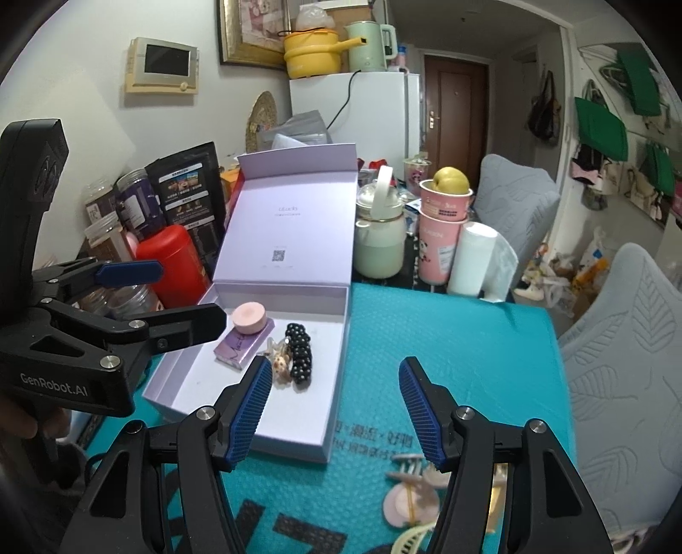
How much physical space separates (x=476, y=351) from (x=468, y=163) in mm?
3808

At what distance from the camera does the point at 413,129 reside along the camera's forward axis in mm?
821

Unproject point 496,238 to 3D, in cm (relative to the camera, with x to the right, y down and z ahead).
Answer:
(24.3, -7.9, 33.8)

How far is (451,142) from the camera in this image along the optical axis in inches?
118.13

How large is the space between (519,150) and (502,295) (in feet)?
8.582

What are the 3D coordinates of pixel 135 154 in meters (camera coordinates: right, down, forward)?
(-0.435, -0.297, 0.390)

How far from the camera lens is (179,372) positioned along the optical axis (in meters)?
0.300

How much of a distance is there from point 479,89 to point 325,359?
398.1 cm

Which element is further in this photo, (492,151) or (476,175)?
(476,175)

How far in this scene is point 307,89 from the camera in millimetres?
796

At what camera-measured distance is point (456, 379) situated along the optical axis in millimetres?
292

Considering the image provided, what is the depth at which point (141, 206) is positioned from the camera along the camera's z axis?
1.063 feet

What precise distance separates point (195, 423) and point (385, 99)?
104.9cm

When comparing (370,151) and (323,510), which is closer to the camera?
(323,510)

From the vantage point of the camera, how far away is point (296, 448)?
0.209m

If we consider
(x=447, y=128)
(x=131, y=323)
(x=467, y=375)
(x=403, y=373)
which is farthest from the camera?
(x=447, y=128)

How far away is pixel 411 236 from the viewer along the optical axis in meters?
0.593
